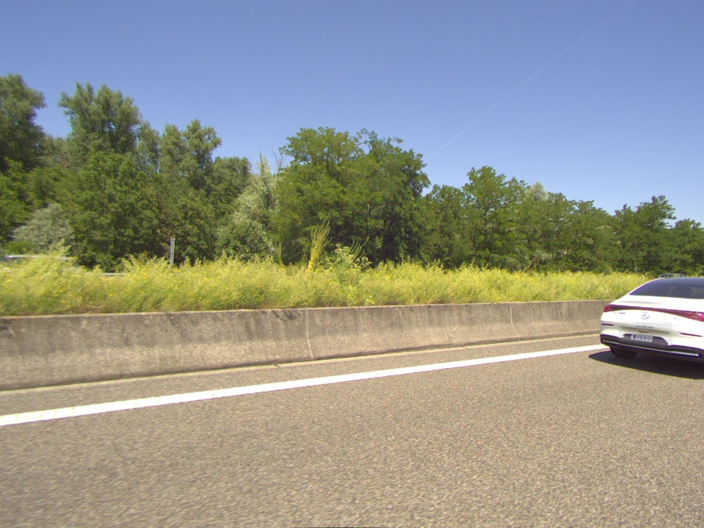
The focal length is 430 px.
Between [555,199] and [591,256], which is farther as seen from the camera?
[555,199]

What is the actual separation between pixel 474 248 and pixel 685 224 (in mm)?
52015

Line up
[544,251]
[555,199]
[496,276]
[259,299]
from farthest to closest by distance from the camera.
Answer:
[544,251], [555,199], [496,276], [259,299]

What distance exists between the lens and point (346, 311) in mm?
7689

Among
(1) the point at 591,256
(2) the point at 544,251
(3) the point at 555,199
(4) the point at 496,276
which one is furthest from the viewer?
(2) the point at 544,251

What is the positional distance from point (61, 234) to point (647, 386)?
53.7 meters

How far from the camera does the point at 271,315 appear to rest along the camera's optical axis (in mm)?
6922

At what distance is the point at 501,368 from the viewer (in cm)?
647

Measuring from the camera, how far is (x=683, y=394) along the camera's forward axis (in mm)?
5335

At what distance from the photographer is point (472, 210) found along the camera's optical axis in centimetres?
4259

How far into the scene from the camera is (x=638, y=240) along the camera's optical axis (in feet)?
198

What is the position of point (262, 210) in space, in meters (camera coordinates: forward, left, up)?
(36.61, 7.55, 4.37)

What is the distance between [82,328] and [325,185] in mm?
27828

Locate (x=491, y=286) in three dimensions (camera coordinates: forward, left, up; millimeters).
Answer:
(11010, -3530, -538)

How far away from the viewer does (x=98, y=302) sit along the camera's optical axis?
5968 mm

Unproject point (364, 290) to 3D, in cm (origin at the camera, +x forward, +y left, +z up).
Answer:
(823, -24, -49)

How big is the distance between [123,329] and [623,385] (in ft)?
22.1

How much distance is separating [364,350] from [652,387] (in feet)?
13.6

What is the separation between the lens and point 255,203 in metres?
42.4

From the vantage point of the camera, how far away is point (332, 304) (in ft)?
24.9

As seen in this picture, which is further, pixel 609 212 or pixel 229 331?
pixel 609 212

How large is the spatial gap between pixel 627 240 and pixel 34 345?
247 feet

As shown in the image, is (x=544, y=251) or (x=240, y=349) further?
(x=544, y=251)
